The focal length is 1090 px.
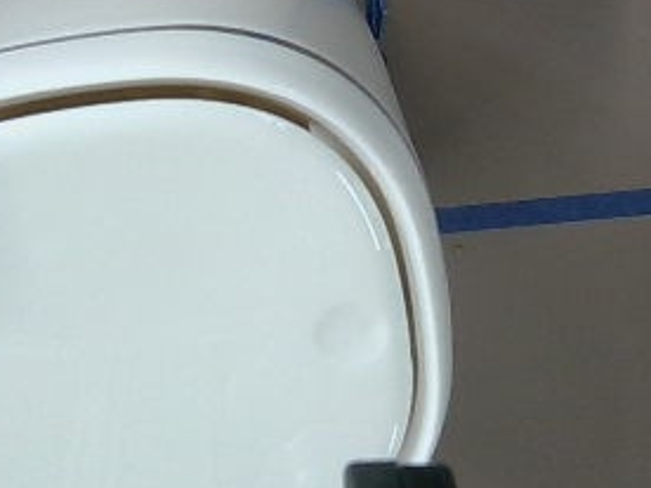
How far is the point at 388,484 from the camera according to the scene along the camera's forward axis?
0.15m

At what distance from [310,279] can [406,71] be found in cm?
14.2

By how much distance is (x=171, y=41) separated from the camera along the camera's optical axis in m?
0.20

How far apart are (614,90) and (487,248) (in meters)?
0.07

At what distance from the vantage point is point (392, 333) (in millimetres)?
221

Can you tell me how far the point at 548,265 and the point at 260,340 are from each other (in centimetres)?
18.1

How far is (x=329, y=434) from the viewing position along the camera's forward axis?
0.23 m

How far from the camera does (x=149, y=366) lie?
0.728ft

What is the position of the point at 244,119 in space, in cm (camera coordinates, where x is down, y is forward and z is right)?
(-2.2, 19.5, -1.5)

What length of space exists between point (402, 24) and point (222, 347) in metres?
0.15

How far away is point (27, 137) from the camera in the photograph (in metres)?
0.20

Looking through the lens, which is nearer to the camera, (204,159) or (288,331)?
(204,159)

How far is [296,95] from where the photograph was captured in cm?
19.5

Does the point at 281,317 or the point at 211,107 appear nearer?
the point at 211,107

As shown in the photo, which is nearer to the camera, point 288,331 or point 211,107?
point 211,107

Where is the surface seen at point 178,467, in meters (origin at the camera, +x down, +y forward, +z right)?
(0.047, 0.235, -0.031)

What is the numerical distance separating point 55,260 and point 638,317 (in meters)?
0.24

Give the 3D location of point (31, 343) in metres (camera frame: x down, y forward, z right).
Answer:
(0.019, 0.218, -0.058)

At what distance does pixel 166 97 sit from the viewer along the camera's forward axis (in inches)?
7.65

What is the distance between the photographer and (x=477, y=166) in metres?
0.36

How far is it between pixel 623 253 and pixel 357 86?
0.639 ft
